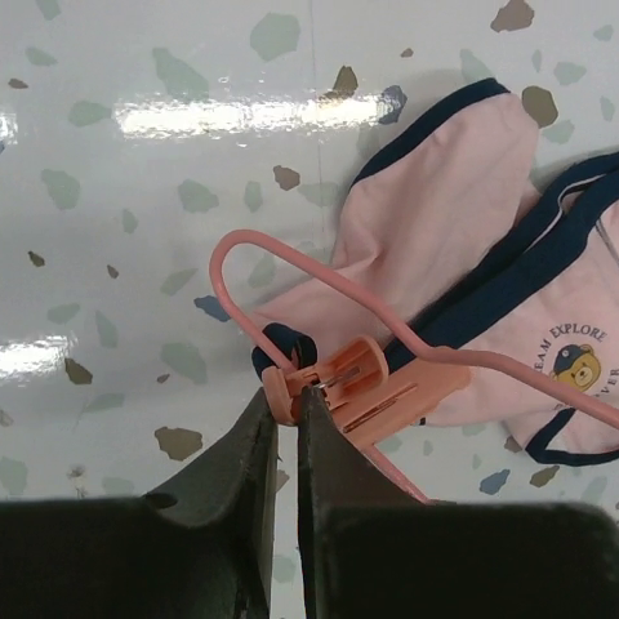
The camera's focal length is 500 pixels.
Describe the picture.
A dark gripper holds a pink hanger with a clip above a pink garment with navy trim, lying on a shiny speckled surface.

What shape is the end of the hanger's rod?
A rounded, U-like bend

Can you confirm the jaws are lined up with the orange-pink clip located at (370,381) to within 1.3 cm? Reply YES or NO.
NO.

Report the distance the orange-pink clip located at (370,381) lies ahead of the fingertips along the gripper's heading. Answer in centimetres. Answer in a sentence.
The orange-pink clip located at (370,381) lies ahead of the gripper tips, along the gripper axis, by 0.8 cm.

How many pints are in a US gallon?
There are 8 pints in a US gallon.

